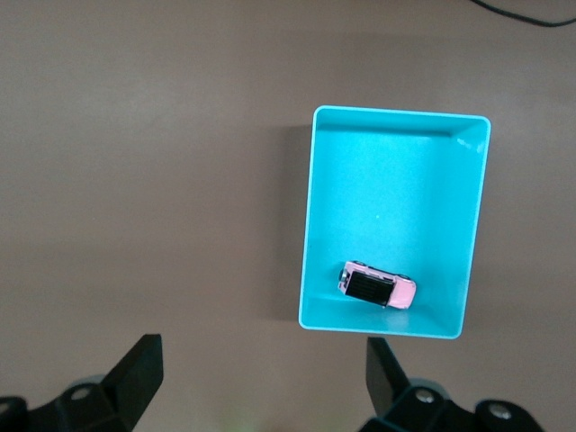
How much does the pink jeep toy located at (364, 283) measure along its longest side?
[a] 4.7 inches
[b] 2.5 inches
[a] 4.7 inches

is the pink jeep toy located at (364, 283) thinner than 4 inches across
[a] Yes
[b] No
[a] Yes

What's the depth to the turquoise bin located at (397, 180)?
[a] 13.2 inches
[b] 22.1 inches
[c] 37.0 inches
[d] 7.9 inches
[b] 22.1 inches

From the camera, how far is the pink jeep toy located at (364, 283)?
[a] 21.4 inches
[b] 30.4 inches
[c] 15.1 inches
[a] 21.4 inches

